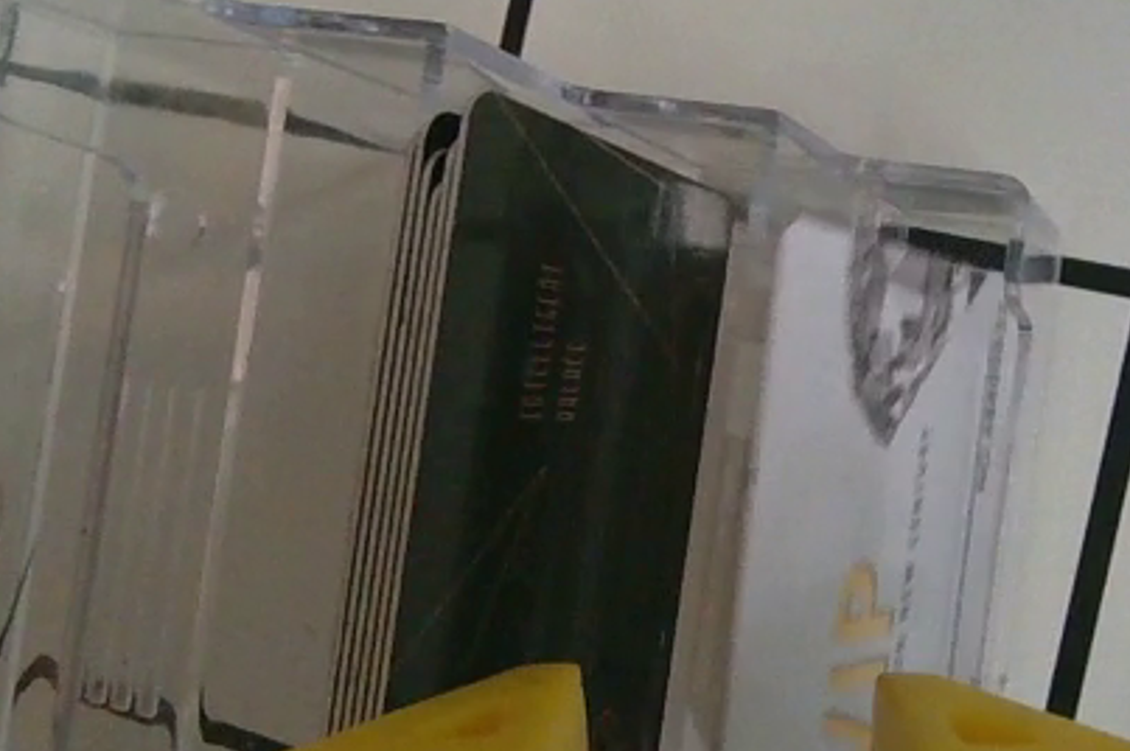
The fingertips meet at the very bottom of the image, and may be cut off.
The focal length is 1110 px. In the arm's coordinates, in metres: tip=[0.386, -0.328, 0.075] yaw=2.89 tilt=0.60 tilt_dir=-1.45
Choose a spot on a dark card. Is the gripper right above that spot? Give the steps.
Dark card: pixel (562, 458)
Spot straight below the gripper: (766, 682)
Offset right in the picture ≈ -0.018 m
Offset up in the picture ≈ 0.022 m
Picture right, in the arm's axes = (cos(yaw), sin(yaw)) = (cos(2.89), sin(2.89)) = (-0.969, 0.249)
Picture up, in the arm's axes = (-sin(yaw), cos(yaw)) = (-0.249, -0.969)
Move = offset right × picture right + offset up × picture up = -0.018 × (-0.969, 0.249) + 0.022 × (-0.249, -0.969) = (0.012, -0.026) m
Goal = tip + move = (0.386, -0.328) + (0.012, -0.026) = (0.398, -0.354) m
Length of the move = √(0.012² + (-0.026)²) = 0.029 m
Lined up (within 0.02 m)? 0.029 ≥ 0.02, so no
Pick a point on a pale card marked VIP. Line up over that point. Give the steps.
Pale card marked VIP: pixel (870, 486)
Spot straight below the gripper: (766, 682)
Offset right in the picture ≈ 0.009 m
Offset up in the picture ≈ 0.019 m
Picture right, in the arm's axes = (cos(yaw), sin(yaw)) = (cos(2.89), sin(2.89)) = (-0.969, 0.249)
Picture up, in the arm's axes = (-sin(yaw), cos(yaw)) = (-0.249, -0.969)
Move = offset right × picture right + offset up × picture up = 0.009 × (-0.969, 0.249) + 0.019 × (-0.249, -0.969) = (-0.013, -0.016) m
Goal = tip + move = (0.386, -0.328) + (-0.013, -0.016) = (0.373, -0.344) m
Length of the move = √((-0.013)² + (-0.016)²) = 0.021 m
Lined up before moving (within 0.02 m)? 0.021 ≥ 0.02, so no
